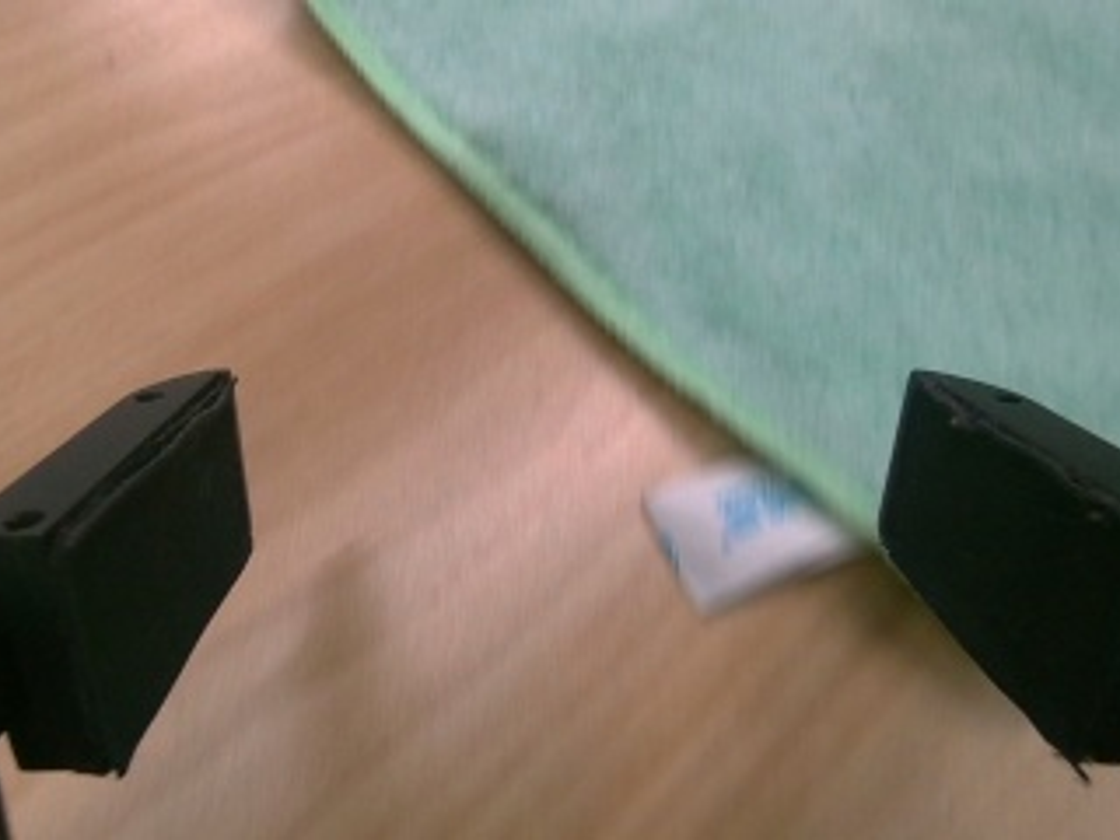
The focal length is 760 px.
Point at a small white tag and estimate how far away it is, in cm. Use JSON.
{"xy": [747, 533], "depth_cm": 12.7}
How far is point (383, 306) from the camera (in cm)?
14.7
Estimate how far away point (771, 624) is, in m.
0.120
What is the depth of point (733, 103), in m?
0.168
